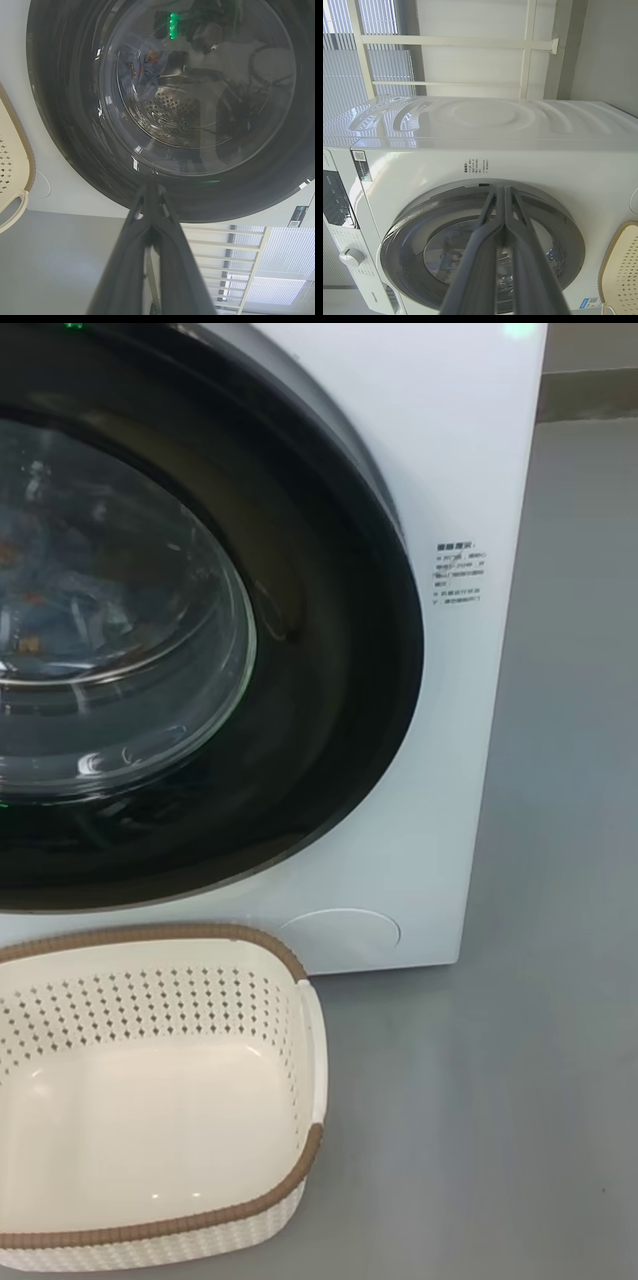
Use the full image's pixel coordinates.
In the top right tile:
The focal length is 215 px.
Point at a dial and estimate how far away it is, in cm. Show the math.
Location: (349, 257)
Edges: (344, 249), (359, 264)
Span in pixels = √((359 − 344)² + (264 − 249)²) = 21 px
Physical span ≈ 4.9 cm
Distance = focal length × physical span ÷ span in pixels = 215 × 4.9 ÷ 21 = 50.2 cm
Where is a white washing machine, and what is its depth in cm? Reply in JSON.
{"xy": [524, 166], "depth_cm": 41.0}
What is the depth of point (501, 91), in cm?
118.8
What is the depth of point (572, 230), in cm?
45.2
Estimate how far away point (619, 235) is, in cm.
51.8
